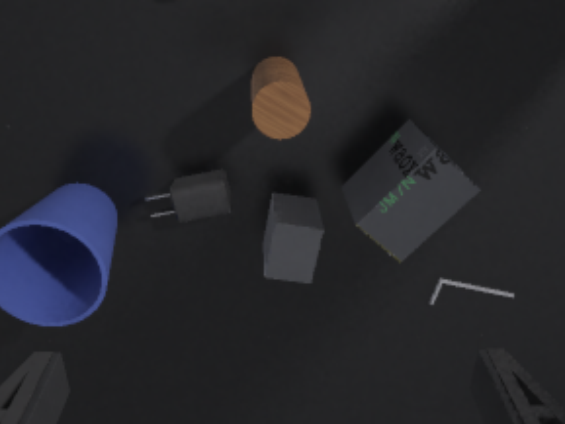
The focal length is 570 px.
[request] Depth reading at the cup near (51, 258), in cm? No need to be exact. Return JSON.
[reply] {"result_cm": 38}
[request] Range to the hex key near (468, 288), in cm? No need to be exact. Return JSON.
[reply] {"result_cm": 44}
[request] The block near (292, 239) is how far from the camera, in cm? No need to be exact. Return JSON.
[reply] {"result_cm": 36}
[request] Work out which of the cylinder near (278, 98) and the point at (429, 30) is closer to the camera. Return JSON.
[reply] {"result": "cylinder near (278, 98)"}
